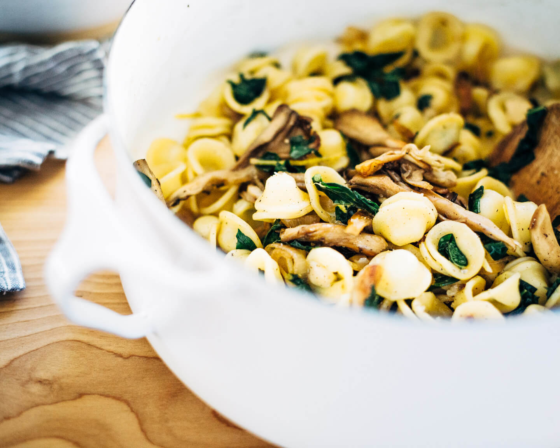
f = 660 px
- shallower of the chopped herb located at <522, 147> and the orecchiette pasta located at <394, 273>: The orecchiette pasta
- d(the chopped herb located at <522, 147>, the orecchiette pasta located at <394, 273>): 5 inches
